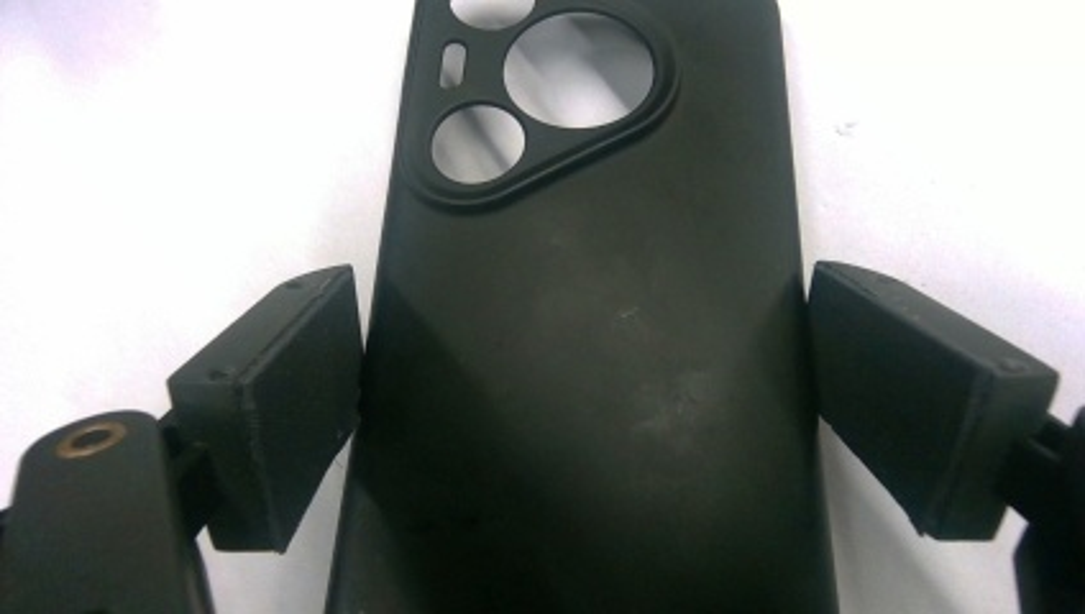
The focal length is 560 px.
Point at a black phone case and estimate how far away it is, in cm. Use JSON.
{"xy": [584, 479], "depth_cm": 7.9}
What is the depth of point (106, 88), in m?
0.133
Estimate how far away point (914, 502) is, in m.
0.068
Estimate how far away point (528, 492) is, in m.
0.080
